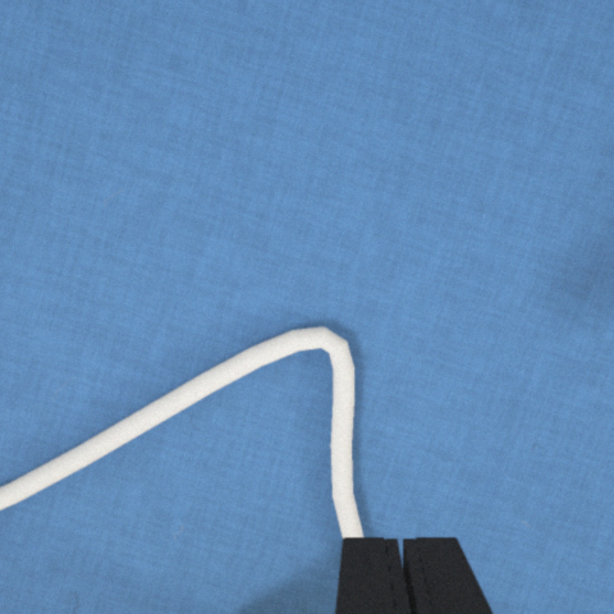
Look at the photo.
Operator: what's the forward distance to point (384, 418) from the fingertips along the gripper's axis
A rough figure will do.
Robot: 90 mm
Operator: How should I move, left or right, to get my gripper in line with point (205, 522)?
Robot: left
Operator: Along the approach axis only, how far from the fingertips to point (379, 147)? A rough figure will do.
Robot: 90 mm
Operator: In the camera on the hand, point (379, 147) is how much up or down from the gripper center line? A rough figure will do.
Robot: up: 85 mm
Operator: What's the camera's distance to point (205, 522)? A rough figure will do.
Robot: 211 mm
